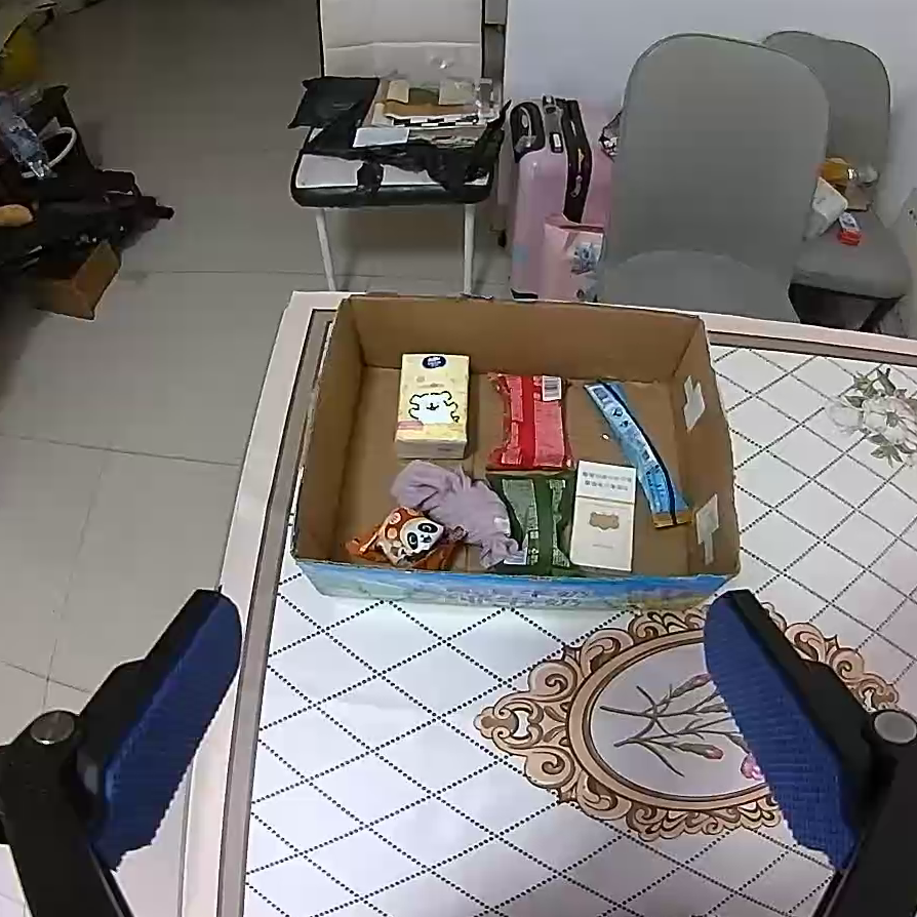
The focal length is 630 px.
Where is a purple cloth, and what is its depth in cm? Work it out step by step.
Pixel: (427, 486)
Endpoints: (405, 467), (520, 551)
Apparent size = sqrt((520 - 405)**2 + (551 - 467)**2) = 142 px
Actual size ~ 11.8 cm
Depth = focal length * actual size / apparent size = 630 * 11.8 / 142 = 52.4 cm
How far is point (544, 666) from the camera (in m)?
0.497
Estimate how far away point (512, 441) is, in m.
0.564
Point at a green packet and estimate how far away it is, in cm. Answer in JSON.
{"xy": [535, 495], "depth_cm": 52.4}
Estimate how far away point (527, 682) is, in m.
0.491
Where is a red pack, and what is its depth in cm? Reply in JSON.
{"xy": [535, 439], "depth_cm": 56.7}
